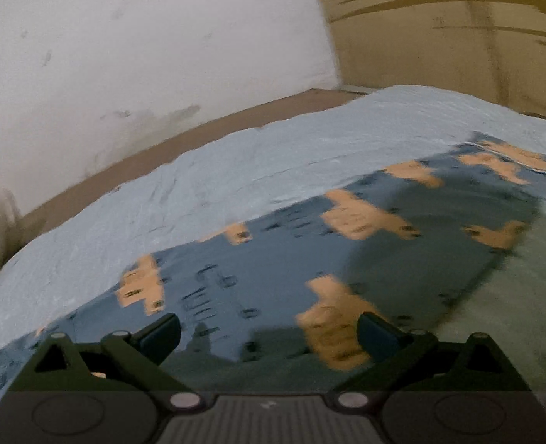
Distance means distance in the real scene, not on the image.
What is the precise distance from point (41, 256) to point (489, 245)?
2.191 feet

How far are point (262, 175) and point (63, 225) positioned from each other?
0.482 m

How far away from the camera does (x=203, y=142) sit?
966mm

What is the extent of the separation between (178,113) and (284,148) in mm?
1034

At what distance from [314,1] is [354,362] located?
5.222ft

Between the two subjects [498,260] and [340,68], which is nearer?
[498,260]

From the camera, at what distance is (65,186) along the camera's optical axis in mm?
1235

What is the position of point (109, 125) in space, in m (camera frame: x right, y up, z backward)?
(-0.796, 0.493, -1.187)

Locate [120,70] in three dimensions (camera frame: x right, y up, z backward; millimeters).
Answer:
(-711, 734, -1085)

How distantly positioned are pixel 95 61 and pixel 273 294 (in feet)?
4.739

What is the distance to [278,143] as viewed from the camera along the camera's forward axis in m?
0.467

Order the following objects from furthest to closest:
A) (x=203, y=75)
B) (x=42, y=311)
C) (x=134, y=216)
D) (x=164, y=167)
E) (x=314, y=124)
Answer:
1. (x=203, y=75)
2. (x=164, y=167)
3. (x=314, y=124)
4. (x=134, y=216)
5. (x=42, y=311)

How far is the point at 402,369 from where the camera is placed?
6.9 cm

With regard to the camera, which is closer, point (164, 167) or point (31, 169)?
point (164, 167)

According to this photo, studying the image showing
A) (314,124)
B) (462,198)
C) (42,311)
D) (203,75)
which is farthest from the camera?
(203,75)

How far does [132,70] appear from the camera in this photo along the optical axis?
1105 mm

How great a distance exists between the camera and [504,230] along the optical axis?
0.164 m

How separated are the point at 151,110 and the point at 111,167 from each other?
331mm

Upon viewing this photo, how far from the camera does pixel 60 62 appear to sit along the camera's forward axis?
37.27 inches

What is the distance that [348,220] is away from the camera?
235 millimetres

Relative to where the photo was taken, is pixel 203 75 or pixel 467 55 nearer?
pixel 467 55

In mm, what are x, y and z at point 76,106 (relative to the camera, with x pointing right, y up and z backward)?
(-958, 592, -1083)

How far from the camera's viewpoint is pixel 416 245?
0.184 m
